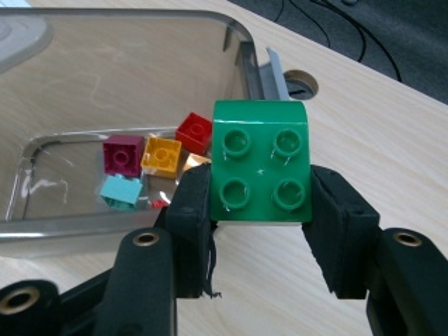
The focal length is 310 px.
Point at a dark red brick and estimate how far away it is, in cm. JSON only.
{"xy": [122, 153], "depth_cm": 29.1}
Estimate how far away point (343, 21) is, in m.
1.46
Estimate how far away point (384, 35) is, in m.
1.44
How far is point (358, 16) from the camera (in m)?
1.49
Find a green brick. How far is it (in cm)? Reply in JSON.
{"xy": [260, 162], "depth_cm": 9.7}
